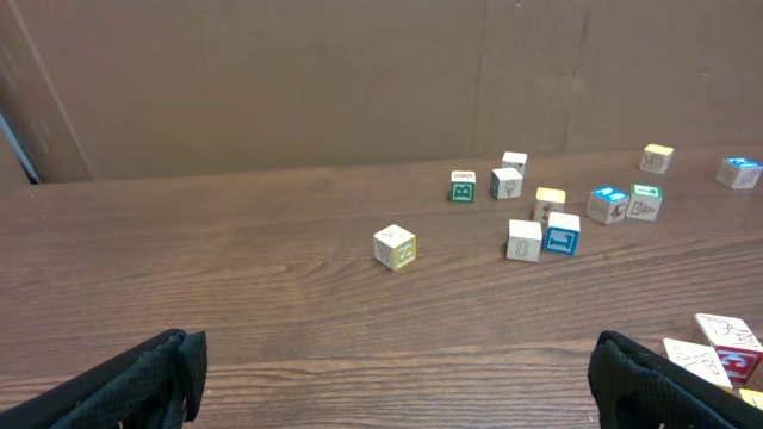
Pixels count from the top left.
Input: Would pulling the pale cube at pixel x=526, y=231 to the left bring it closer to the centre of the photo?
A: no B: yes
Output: B
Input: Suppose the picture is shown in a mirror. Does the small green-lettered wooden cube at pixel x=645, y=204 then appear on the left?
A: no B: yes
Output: B
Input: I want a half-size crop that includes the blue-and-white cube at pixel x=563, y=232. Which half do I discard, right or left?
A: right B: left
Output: B
